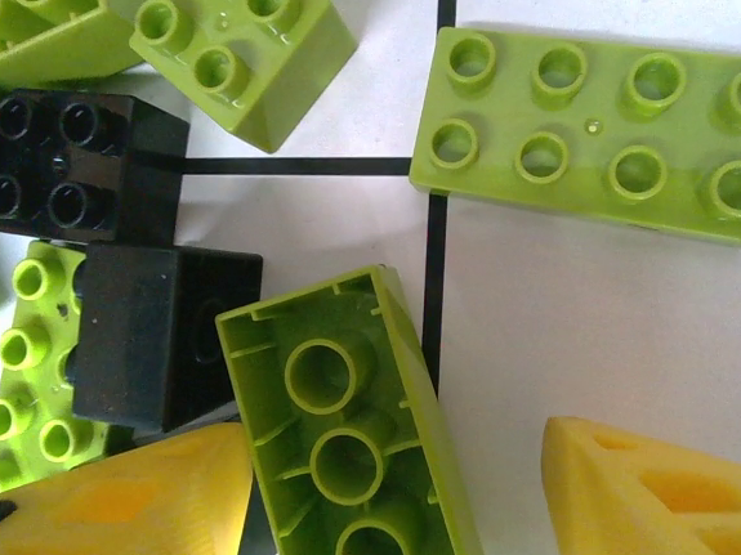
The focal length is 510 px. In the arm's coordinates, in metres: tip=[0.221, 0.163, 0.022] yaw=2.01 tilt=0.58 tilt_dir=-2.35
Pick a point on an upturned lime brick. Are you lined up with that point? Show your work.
Upturned lime brick: at (344, 423)
Going straight down, the gripper lands at: (393, 448)
Gap right in the image ~ -0.008 m
Gap up in the image ~ 0.005 m
Image right, in the arm's axes = (cos(yaw), sin(yaw)) = (cos(2.01), sin(2.01)) = (-0.425, 0.905)
Image up, in the arm's axes = (-sin(yaw), cos(yaw)) = (-0.905, -0.425)
Move = gap right * image right + gap up * image up = -0.008 * (-0.425, 0.905) + 0.005 * (-0.905, -0.425) = (-0.001, -0.009) m
Goal = tip + move = (0.221, 0.163) + (-0.001, -0.009) = (0.220, 0.154) m
Length of the move = sqrt((-0.001)**2 + (-0.009)**2) = 0.009 m
Lined up (within 0.02 m)? 0.009 < 0.02, so yes
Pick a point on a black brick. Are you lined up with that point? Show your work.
Black brick: at (151, 332)
Going straight down, the gripper lands at: (393, 448)
Gap right in the image ~ -0.036 m
Gap up in the image ~ 0.021 m
Image right, in the arm's axes = (cos(yaw), sin(yaw)) = (cos(2.01), sin(2.01)) = (-0.425, 0.905)
Image up, in the arm's axes = (-sin(yaw), cos(yaw)) = (-0.905, -0.425)
Move = gap right * image right + gap up * image up = -0.036 * (-0.425, 0.905) + 0.021 * (-0.905, -0.425) = (-0.004, -0.042) m
Goal = tip + move = (0.221, 0.163) + (-0.004, -0.042) = (0.217, 0.121) m
Length of the move = sqrt((-0.004)**2 + (-0.042)**2) = 0.042 m
Lined up (within 0.02 m)? 0.042 >= 0.02, so no
